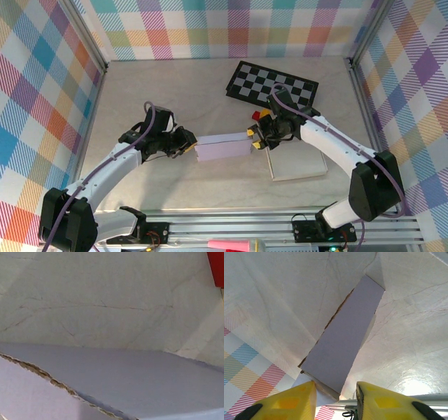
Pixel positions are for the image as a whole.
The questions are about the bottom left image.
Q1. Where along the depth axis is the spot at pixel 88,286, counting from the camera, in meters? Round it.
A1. 0.23 meters

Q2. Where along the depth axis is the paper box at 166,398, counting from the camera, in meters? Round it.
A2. 0.12 meters

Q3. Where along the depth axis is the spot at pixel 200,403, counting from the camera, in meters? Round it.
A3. 0.13 meters

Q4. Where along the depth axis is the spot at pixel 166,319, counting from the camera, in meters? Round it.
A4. 0.31 meters

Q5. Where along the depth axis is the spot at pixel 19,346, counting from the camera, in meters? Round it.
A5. 0.18 meters

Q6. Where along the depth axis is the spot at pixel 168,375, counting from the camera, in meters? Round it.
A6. 0.18 meters

